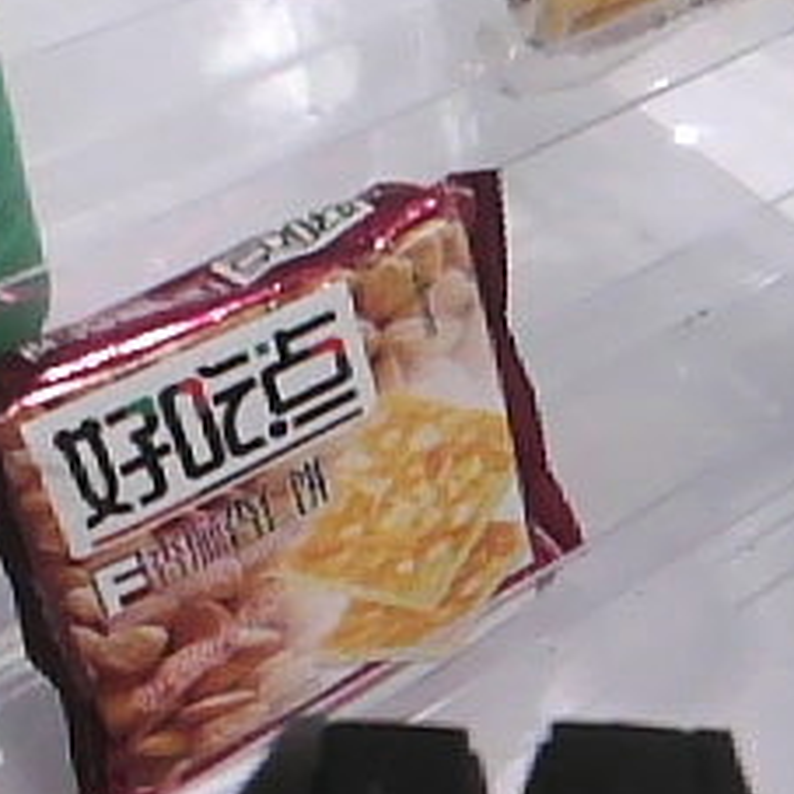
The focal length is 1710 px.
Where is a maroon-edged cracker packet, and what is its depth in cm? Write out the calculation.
Position in the image: (253, 484)
Edges: (19, 607), (525, 375)
Size in pixels = √((525 − 19)² + (607 − 375)²) = 557 px
Actual size ≈ 13.5 cm
Depth = focal length × actual size ÷ size in pixels = 1710 × 13.5 ÷ 557 = 41.4 cm
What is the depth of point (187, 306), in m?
0.379
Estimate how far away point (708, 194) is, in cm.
60.9
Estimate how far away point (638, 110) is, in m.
0.642
